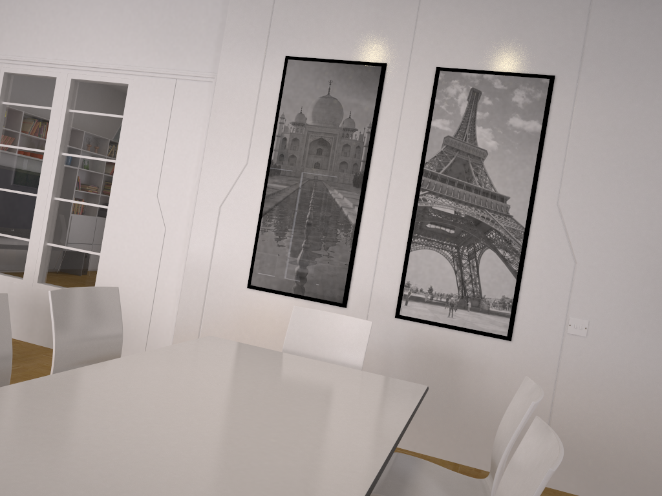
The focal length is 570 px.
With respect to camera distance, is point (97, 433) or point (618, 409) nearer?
point (97, 433)

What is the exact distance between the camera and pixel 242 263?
4.36m

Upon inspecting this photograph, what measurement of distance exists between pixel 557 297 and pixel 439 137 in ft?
4.33

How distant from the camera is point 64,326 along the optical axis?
258cm

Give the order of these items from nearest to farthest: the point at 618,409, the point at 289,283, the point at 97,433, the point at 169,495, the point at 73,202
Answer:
the point at 169,495 → the point at 97,433 → the point at 618,409 → the point at 289,283 → the point at 73,202

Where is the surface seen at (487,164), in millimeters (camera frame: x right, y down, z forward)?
(1058, -484, 3868)

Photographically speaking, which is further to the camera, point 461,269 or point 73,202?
point 73,202

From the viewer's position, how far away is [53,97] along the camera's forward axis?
17.0ft

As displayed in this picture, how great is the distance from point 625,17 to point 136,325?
427 cm

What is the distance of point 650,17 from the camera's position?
3648mm

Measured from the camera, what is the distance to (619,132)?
3.66 metres

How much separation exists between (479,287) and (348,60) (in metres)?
1.89

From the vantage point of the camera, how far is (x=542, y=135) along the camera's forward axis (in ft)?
12.4

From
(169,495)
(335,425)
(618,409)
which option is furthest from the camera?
(618,409)

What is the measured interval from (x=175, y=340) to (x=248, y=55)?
2288 millimetres

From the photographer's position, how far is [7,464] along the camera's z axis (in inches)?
52.0

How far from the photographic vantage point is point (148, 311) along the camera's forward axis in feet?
15.6

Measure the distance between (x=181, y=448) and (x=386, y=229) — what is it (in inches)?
106

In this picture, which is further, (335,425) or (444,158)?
(444,158)

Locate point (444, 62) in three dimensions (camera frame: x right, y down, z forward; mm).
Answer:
(792, -1213, 4000)

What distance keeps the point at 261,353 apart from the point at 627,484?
2.48 metres

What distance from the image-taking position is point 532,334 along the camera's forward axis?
375cm

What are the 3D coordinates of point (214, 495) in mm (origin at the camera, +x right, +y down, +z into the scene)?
(-273, 607, 1341)
